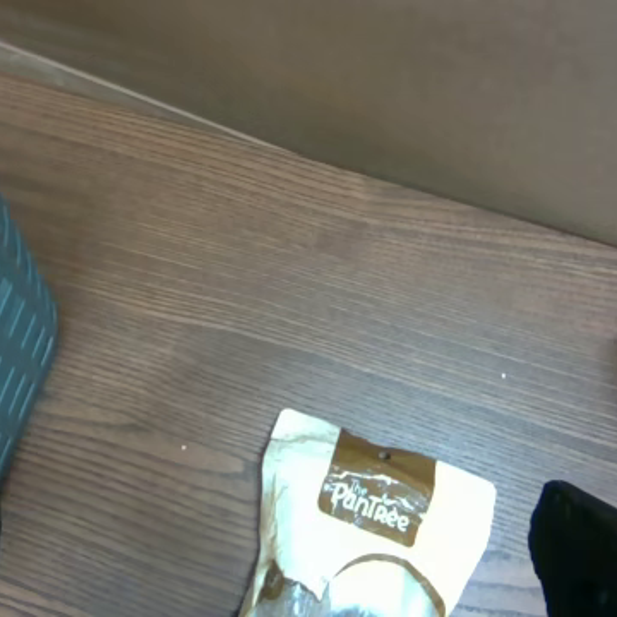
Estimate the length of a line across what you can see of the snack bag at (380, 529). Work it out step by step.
Physical size ≈ 15.1 cm
Edges: (259, 511), (487, 546)
Size in pixels = sqrt((487 - 259)^2 + (546 - 511)^2) = 231 px
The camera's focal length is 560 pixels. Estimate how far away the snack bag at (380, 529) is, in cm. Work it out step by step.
Distance = focal length * physical size / size in pixels = 560 * 15.1 / 231 = 36.6 cm
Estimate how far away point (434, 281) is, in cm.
43.9
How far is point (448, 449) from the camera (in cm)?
39.3
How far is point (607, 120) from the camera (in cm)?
35.7
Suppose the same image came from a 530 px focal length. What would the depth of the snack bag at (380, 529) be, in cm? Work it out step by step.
Distance = focal length * physical size / size in pixels = 530 * 15.1 / 231 = 34.6 cm
